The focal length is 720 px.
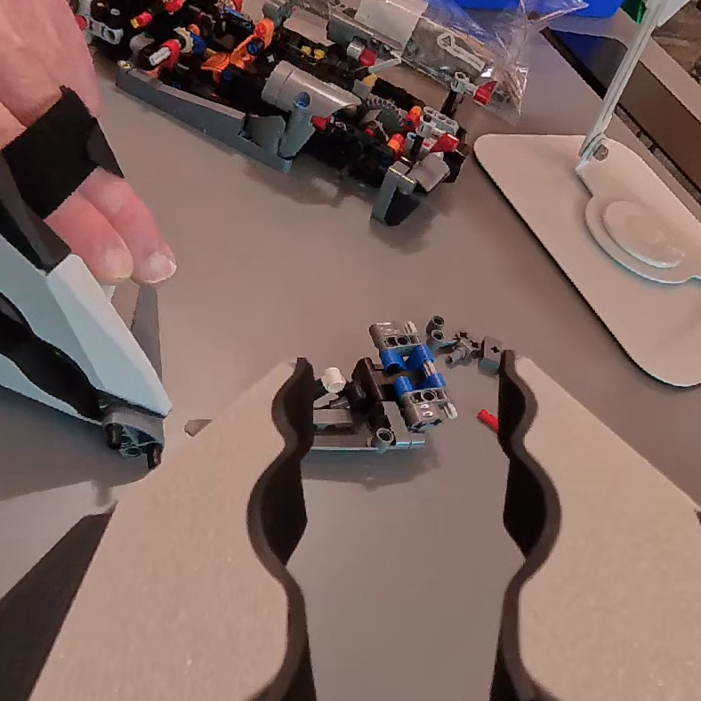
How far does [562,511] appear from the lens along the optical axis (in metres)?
0.089

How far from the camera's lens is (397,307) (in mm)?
371

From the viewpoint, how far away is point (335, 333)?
1.134 ft

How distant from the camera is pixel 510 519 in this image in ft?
0.361

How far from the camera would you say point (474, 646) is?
10.08 inches

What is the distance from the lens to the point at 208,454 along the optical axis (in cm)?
10.3

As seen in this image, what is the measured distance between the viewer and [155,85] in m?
0.411

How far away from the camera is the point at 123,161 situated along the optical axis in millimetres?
381

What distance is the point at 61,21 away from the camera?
0.884 feet
